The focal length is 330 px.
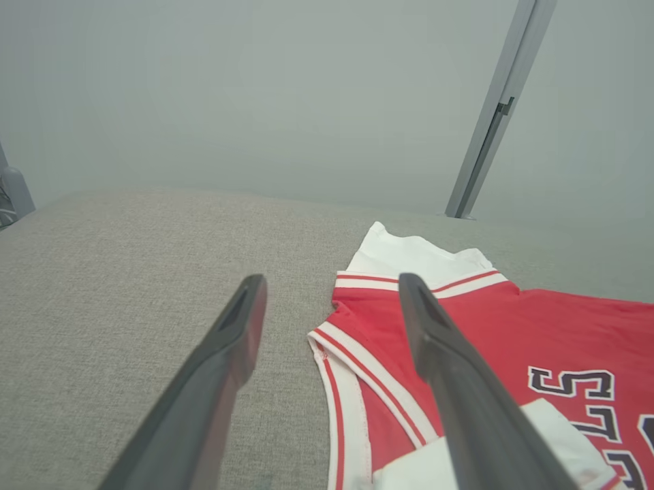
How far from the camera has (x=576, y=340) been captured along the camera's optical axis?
0.259 meters

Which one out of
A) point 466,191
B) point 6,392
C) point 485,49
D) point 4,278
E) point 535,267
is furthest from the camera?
point 466,191

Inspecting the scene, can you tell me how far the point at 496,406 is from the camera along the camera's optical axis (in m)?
0.059

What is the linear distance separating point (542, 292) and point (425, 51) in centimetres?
50.8

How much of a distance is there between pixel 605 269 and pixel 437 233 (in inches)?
8.16

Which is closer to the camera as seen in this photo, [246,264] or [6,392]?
[6,392]

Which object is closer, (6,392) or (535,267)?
(6,392)

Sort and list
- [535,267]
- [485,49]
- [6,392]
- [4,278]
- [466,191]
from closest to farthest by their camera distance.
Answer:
[6,392] < [4,278] < [535,267] < [485,49] < [466,191]

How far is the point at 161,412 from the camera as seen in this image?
0.062 metres

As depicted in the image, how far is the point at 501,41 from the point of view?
1.974 feet

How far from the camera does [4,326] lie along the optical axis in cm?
22.6

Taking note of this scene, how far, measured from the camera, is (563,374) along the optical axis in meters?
0.230

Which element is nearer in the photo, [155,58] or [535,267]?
[535,267]

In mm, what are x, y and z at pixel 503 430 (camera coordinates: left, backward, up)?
(-31, -55, -33)

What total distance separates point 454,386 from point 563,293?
310 millimetres

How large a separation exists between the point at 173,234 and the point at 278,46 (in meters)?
0.446

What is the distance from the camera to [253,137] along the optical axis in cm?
69.5

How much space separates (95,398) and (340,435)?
14.2 centimetres

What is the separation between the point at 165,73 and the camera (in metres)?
0.633

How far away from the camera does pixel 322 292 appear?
0.921 ft

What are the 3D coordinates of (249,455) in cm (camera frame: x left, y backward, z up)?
(4.1, -17.0, -11.1)

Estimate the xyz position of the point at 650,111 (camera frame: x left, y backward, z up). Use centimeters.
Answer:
(-67.8, -65.2, 28.3)

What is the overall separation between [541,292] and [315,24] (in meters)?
0.568
